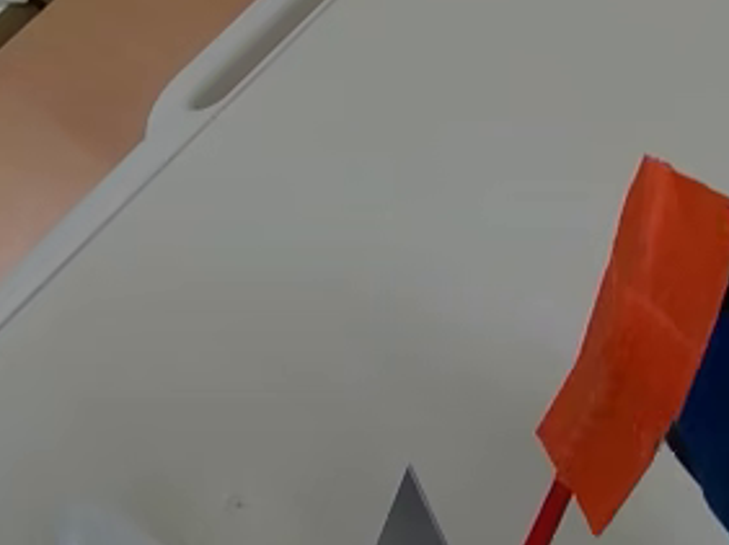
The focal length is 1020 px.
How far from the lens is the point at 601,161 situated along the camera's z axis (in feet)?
0.985

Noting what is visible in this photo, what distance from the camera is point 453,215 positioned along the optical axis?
308 mm

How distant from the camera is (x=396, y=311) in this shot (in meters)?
0.297

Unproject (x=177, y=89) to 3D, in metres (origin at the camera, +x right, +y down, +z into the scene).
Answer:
(-0.073, -0.071, 0.391)

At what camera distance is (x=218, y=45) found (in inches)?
15.73

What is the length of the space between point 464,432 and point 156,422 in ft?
0.312

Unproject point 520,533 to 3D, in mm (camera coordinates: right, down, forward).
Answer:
(38, 64, 251)

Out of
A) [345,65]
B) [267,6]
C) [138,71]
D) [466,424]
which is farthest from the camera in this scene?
[138,71]

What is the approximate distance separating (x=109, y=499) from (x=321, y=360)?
0.242ft

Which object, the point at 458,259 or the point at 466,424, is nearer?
the point at 466,424

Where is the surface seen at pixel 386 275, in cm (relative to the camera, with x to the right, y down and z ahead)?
(0.7, 0.1, 30.5)

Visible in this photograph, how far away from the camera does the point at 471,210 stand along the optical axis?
307 millimetres

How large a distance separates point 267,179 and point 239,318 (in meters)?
0.053

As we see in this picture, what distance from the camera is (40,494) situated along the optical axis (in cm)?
30.5

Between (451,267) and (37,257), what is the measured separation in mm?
152

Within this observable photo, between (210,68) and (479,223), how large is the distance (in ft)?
0.476

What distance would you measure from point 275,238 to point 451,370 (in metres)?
0.079

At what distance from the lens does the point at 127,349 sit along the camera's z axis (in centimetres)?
32.2

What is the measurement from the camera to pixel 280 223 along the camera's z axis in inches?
12.92

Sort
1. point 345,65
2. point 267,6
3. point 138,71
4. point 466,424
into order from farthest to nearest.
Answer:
point 138,71
point 267,6
point 345,65
point 466,424

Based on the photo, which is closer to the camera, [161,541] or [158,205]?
[161,541]

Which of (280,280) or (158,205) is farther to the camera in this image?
(158,205)

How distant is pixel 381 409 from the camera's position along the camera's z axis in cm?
28.2
